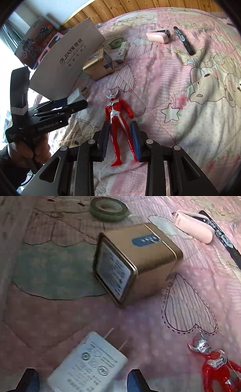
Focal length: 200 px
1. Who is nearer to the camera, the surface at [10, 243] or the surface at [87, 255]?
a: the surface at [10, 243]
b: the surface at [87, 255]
a
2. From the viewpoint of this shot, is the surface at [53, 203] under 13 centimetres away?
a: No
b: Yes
a
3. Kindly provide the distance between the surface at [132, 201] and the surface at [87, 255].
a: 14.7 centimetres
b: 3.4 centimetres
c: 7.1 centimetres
a
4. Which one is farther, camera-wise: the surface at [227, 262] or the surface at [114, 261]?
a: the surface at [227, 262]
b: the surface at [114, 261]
a
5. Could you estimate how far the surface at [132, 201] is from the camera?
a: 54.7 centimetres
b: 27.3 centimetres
b
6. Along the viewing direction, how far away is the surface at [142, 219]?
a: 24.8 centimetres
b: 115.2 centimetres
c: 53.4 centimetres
a
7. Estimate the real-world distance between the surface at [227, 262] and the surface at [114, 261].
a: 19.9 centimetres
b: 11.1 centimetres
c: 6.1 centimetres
a
